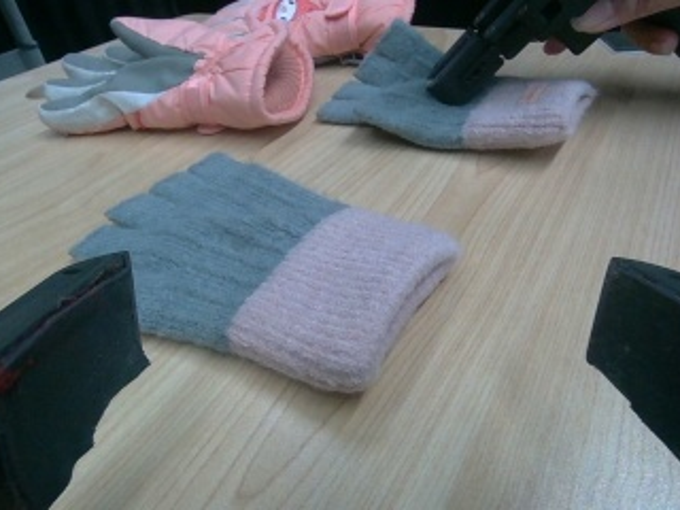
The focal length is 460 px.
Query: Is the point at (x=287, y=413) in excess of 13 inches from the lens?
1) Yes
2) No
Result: 2
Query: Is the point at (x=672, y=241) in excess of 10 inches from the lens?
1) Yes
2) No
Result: 2
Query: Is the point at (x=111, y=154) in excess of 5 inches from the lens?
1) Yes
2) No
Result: 1
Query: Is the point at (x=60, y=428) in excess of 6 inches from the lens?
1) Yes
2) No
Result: 2
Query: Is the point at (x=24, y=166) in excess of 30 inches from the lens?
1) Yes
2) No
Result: 2
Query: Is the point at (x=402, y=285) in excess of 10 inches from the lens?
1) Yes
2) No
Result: 2
